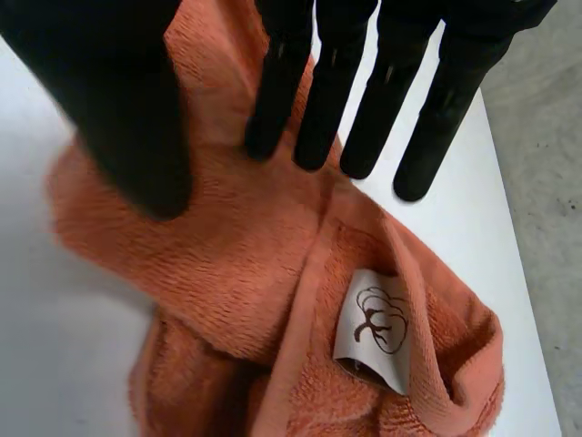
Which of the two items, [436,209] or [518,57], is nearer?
[436,209]

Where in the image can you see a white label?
(378, 328)

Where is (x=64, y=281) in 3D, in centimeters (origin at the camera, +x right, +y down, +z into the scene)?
(-8.6, 2.6, 13.7)

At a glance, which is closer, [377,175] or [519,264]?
[377,175]

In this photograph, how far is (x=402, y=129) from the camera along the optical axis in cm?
35.7

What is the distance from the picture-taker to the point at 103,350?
0.140 metres

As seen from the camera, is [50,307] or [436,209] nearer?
[50,307]

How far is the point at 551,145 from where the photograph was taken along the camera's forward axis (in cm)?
51.7

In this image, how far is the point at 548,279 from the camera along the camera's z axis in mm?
503

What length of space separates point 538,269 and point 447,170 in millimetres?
246

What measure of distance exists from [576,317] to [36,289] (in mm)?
602

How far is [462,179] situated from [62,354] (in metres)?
0.430

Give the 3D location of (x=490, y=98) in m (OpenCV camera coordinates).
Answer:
(0.336, -0.193, 0.589)

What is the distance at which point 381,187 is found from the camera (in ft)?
1.026

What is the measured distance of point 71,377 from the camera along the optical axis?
13.3 centimetres

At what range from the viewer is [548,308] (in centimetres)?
50.0

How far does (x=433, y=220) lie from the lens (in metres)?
0.359

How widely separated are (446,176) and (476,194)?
78mm
